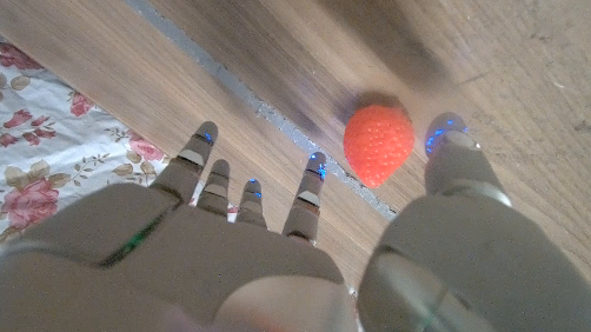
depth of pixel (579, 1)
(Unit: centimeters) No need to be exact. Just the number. 10
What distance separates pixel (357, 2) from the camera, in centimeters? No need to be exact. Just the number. 13
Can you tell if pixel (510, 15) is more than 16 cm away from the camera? Nope.
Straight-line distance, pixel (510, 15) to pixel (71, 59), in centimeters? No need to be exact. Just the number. 41
